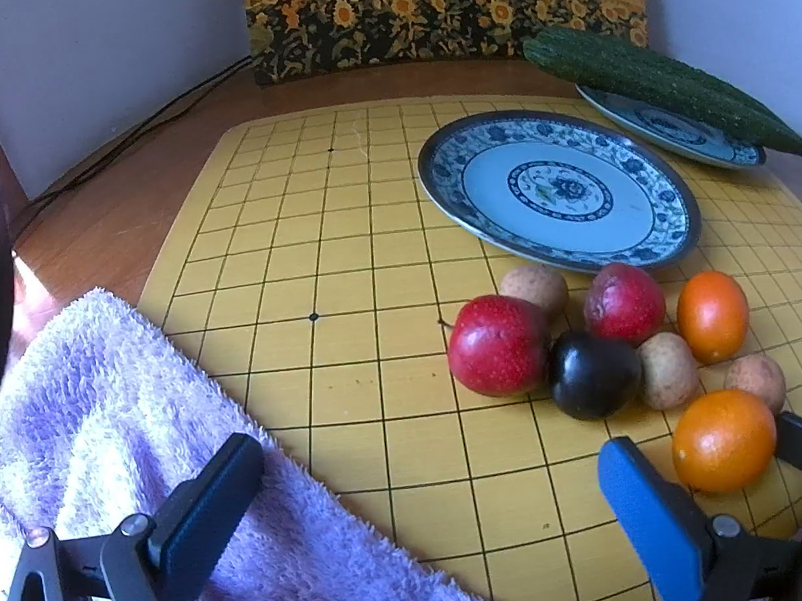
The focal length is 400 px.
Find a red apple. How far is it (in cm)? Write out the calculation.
Position in the image: (498, 345)
Endpoints: (493, 397), (500, 296)
Span in pixels = sqrt((500 - 493)^2 + (397 - 296)^2) = 101 px
Physical span ≈ 2.9 cm
Distance = focal length * physical span / span in pixels = 400 * 2.9 / 101 = 11.5 cm
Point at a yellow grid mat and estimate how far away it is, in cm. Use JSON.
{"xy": [329, 270], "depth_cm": 16.4}
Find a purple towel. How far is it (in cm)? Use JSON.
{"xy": [289, 565], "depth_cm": 8.7}
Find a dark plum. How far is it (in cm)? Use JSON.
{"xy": [593, 375], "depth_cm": 10.7}
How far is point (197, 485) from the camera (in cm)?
7.6
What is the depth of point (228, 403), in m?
0.12
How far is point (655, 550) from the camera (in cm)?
6.5
